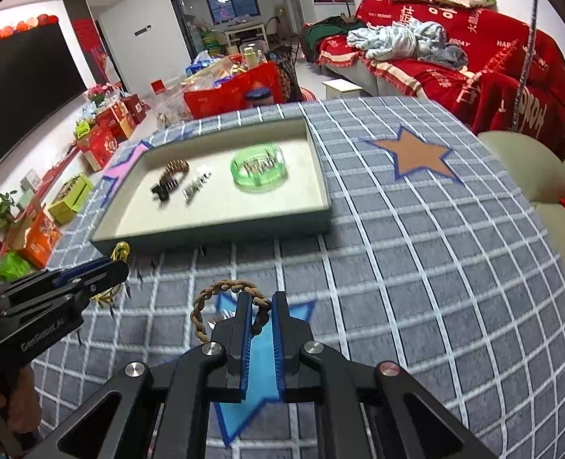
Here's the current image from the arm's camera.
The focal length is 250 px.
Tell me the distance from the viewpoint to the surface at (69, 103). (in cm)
Approx. 168.8 cm
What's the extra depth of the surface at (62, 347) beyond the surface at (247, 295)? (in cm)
Approx. 6.3 cm
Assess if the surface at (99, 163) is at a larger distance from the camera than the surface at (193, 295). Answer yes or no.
Yes
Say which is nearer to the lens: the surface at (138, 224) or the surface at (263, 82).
The surface at (138, 224)
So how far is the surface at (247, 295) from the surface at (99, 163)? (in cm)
Approx. 235.6 cm
